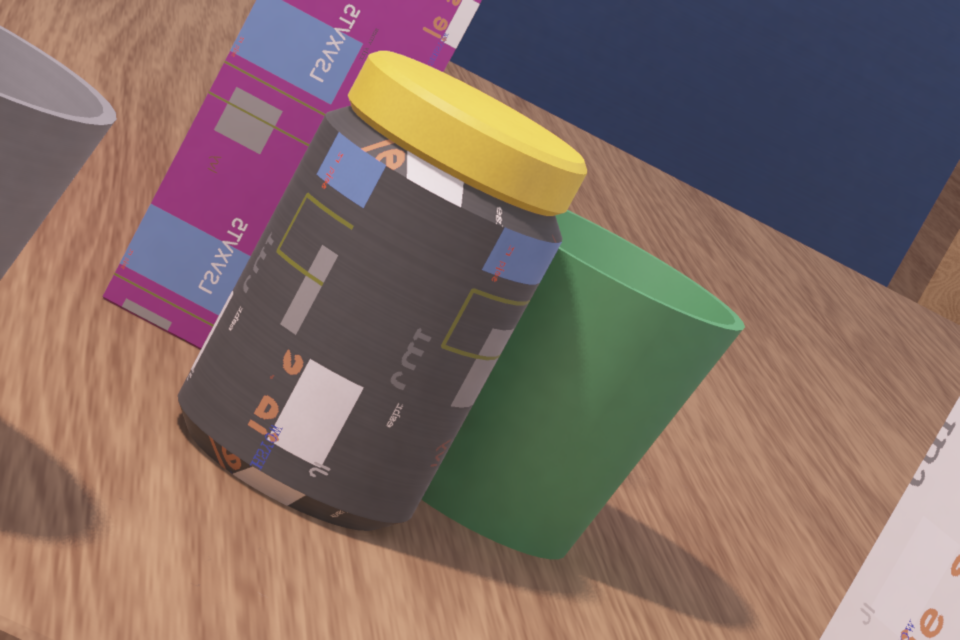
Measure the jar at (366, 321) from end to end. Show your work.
True size ≈ 11.7 cm
Endpoints: (273, 497), (487, 95)
Size in the image = √((487 - 273)² + (497 - 95)²) = 455 px
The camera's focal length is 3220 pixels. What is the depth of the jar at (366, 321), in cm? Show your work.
Distance from the camera = focal length × true size / size in the image = 3220 × 11.7 / 455 = 82.8 cm
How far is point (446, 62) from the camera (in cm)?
87.9
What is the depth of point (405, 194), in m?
0.771
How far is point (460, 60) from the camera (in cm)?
339.5
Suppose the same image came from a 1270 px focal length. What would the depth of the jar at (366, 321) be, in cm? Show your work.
Distance from the camera = focal length × true size / size in the image = 1270 × 11.7 / 455 = 32.7 cm
